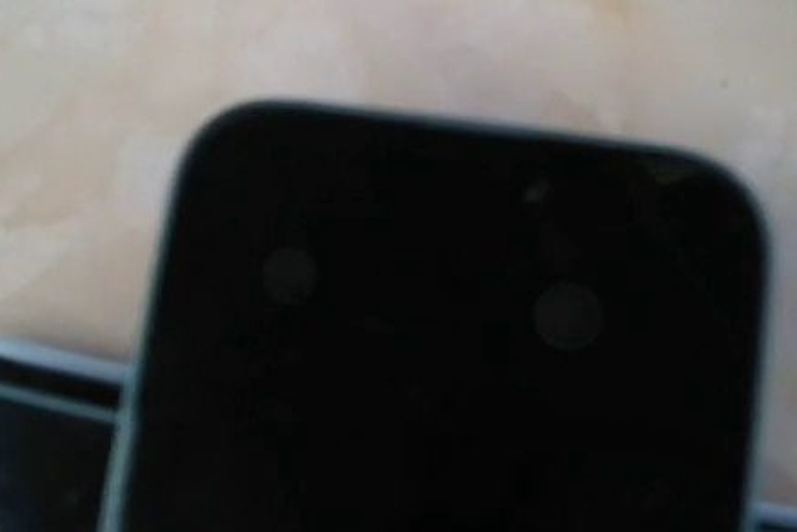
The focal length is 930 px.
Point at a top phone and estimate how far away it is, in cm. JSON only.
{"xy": [442, 440], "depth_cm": 9.9}
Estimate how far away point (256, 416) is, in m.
0.101
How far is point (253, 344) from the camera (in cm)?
10.2
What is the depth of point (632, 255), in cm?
10.1
